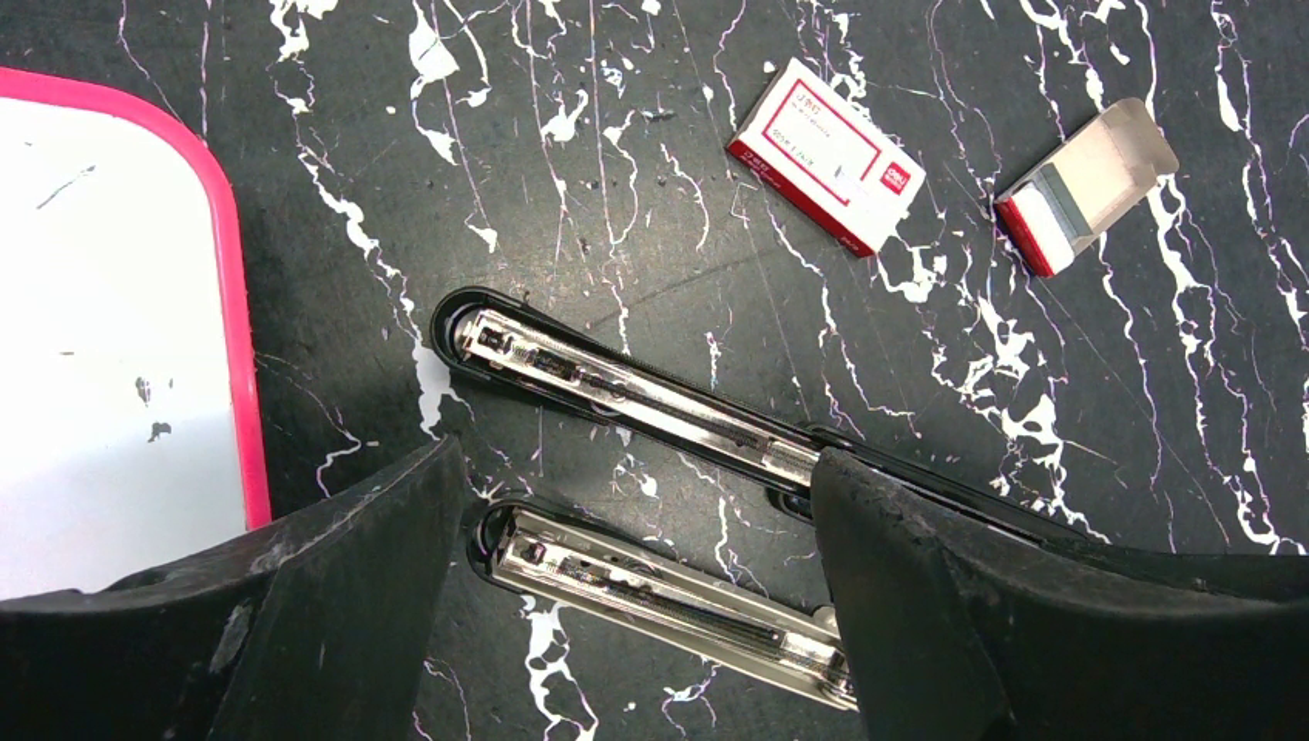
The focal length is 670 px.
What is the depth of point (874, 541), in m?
0.109
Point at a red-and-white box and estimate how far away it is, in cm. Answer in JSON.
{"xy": [806, 142], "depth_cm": 24.2}
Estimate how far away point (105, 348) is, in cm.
14.6
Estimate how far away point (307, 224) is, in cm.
21.4
